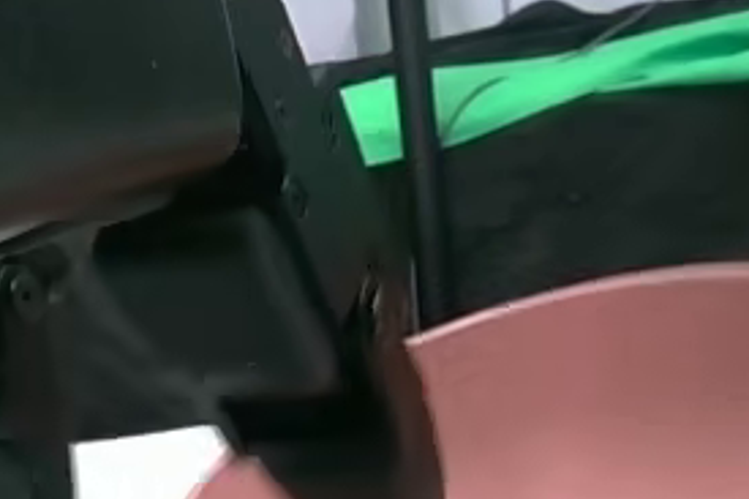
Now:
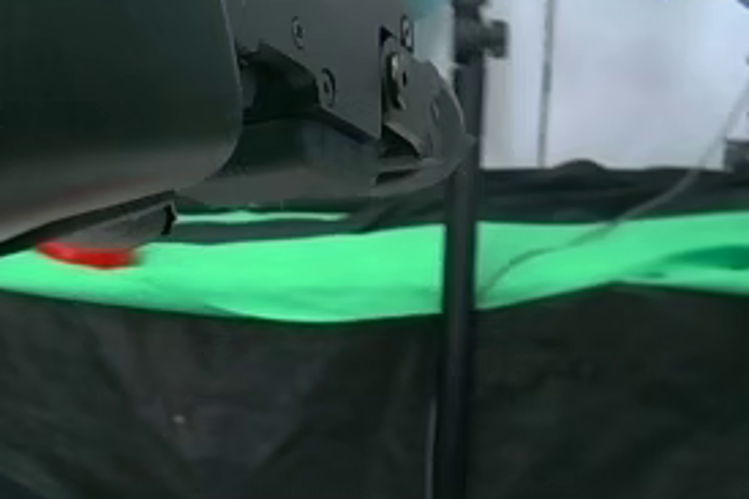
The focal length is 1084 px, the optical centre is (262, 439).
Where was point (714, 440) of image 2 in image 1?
[727, 252]
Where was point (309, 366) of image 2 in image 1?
hidden
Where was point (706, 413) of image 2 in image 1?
[714, 223]
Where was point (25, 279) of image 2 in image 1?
out of view
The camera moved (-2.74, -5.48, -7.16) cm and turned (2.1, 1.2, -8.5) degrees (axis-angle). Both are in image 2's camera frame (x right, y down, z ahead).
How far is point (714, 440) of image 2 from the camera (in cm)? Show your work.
Match in image 1: (727, 252)
Lens distortion: small
With the camera's turn undone = (727, 252) rotated by (-2.1, -1.2, 8.5) degrees = (718, 362)
Parallax in y = 362 - 440 = -78 px
Pixels from centre = 362 - 439 = -77 px
Depth = (focal length * move down - pixels from centre * move ahead) / parallax = (1084 * (-5.48) - (-77) * (-7.16)) / (-78) = (-5940.32 - 551.32) / (-78) = -6491.64 / (-78) = 83.2 cm
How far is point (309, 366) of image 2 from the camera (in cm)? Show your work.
Match in image 1: hidden, so can't triangulate
Depth ~ 83.6 cm
